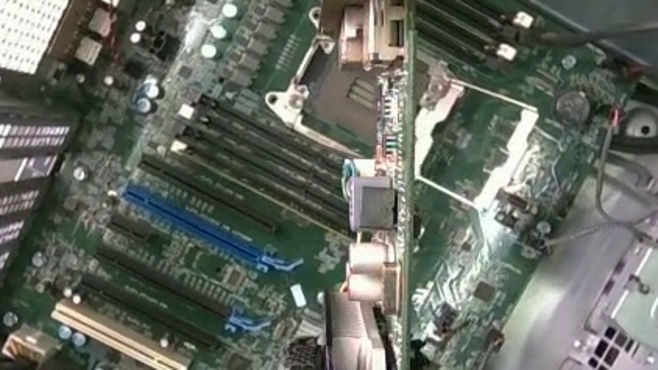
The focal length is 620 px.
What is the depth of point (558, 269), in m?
0.386
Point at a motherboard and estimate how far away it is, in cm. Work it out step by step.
Location: (189, 242)
Edge pixels: (63, 61), (520, 294)
Span in the image = √((520 - 63)² + (294 - 61)²) = 513 px
True span ≈ 30.7 cm
Depth = focal length · true span / span in the image = 620 · 30.7 / 513 = 37.1 cm
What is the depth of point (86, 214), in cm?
37.2
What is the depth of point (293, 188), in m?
0.369
